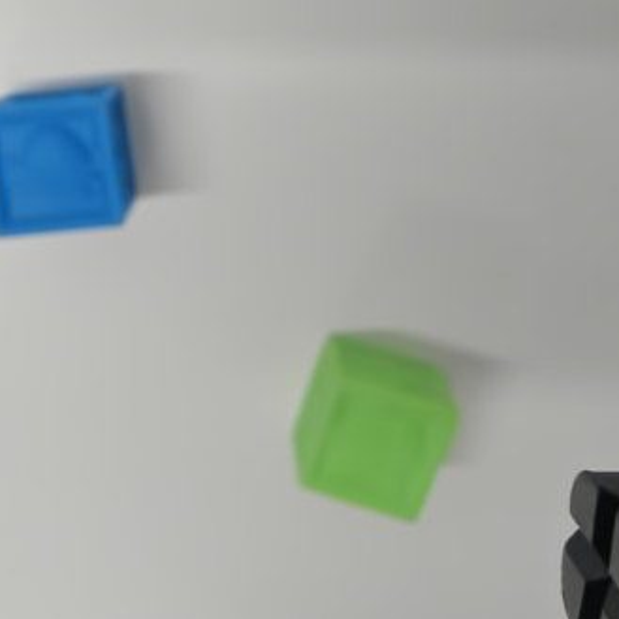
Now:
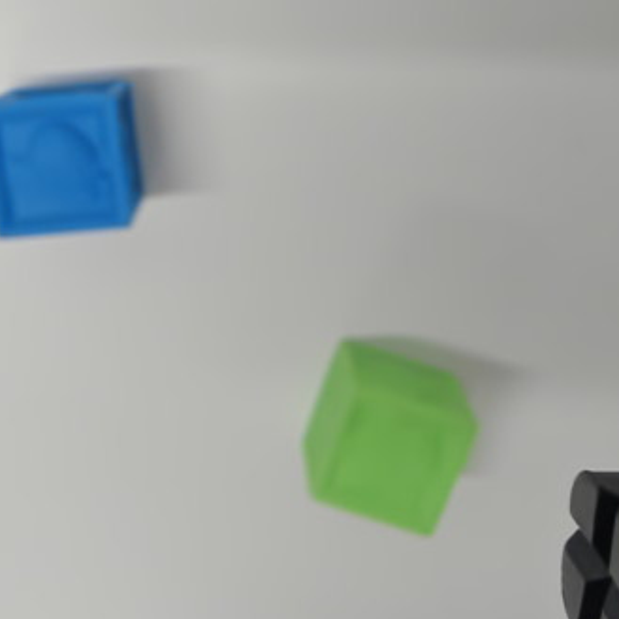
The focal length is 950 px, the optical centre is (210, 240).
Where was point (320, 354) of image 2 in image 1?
[308, 348]
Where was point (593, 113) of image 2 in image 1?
[569, 114]
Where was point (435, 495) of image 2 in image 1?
[419, 483]
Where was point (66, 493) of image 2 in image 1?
[63, 485]
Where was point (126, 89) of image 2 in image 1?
[119, 92]
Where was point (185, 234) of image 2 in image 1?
[177, 232]
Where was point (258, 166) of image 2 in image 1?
[247, 166]
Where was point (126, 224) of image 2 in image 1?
[120, 223]
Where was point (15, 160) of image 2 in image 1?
[12, 162]
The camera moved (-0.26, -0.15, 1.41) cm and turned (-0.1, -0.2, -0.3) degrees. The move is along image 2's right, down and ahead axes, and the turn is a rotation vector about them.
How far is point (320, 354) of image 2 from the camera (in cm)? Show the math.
Same point in image 1: (308, 348)
Lens distortion: small
With the camera's turn undone = (308, 348) rotated by (0.1, 0.2, 0.3) degrees = (311, 347)
Parallax in x = 311 - 320 = -9 px, too small to triangulate
Estimated depth ≈ 43.5 cm
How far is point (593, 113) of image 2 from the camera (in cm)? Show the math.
Same point in image 1: (569, 114)
Lens distortion: small
With the camera's turn undone = (569, 114) rotated by (0.1, 0.2, 0.3) degrees = (574, 114)
Parallax in x = 574 - 593 = -19 px
Pixels from centre = 574 - 210 = 364 px
Depth = (focal length * move right - pixels from centre * move ahead) / parallax = (950 * (-0.26) - 364 * 1.41) / (-19) = (-247 - 513.24) / (-19) = -760.24 / (-19) = 40.0 cm
